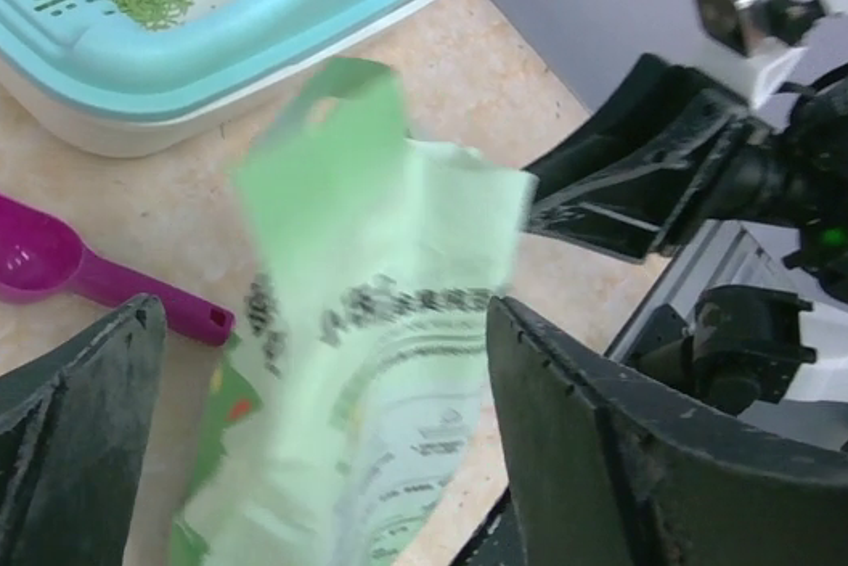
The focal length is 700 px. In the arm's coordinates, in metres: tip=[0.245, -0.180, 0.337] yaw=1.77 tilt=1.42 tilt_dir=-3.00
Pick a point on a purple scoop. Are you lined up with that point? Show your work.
Purple scoop: at (2, 250)
Where the gripper would land, going straight down: (117, 522)
Gap right in the picture ≈ -0.097 m
Gap up in the picture ≈ 0.148 m
Picture right, in the arm's axes = (cos(yaw), sin(yaw)) = (cos(1.77), sin(1.77)) = (-0.198, 0.980)
Picture up, in the arm's axes = (-sin(yaw), cos(yaw)) = (-0.980, -0.198)
Move = gap right × picture right + gap up × picture up = -0.097 × (-0.198, 0.980) + 0.148 × (-0.980, -0.198) = (-0.126, -0.124) m
Target = tip + move = (0.245, -0.180) + (-0.126, -0.124) = (0.119, -0.304) m
Distance to move = √((-0.126)² + (-0.124)²) = 0.177 m
Lined up (within 0.02 m)? 0.177 ≥ 0.02, so no
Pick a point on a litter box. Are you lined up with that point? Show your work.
Litter box: at (275, 39)
Where the gripper would land, going straight down: (117, 522)
Gap right in the picture ≈ 0.046 m
Gap up in the picture ≈ 0.295 m
Picture right, in the arm's axes = (cos(yaw), sin(yaw)) = (cos(1.77), sin(1.77)) = (-0.198, 0.980)
Picture up, in the arm's axes = (-sin(yaw), cos(yaw)) = (-0.980, -0.198)
Move = gap right × picture right + gap up × picture up = 0.046 × (-0.198, 0.980) + 0.295 × (-0.980, -0.198) = (-0.298, -0.013) m
Target = tip + move = (0.245, -0.180) + (-0.298, -0.013) = (-0.053, -0.193) m
Distance to move = √((-0.298)² + (-0.013)²) = 0.298 m
Lined up (within 0.02 m)? 0.298 ≥ 0.02, so no
